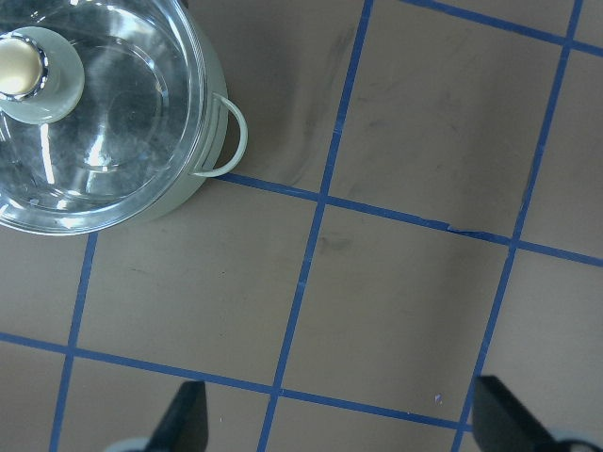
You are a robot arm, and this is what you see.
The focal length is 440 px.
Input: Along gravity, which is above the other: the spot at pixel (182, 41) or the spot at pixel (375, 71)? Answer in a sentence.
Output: The spot at pixel (182, 41) is higher.
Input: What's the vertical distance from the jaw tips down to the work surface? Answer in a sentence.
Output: I'd estimate 35.0 cm.
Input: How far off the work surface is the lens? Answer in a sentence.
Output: It's 50.1 cm up.
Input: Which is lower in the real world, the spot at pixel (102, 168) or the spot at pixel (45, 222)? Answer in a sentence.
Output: It's the spot at pixel (102, 168).
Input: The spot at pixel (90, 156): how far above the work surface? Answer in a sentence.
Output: Its height is 9.2 cm.
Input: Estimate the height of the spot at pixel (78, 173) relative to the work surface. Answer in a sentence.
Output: It's 9.4 cm up.
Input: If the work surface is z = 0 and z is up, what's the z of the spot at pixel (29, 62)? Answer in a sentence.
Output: It's 19.4 cm up.
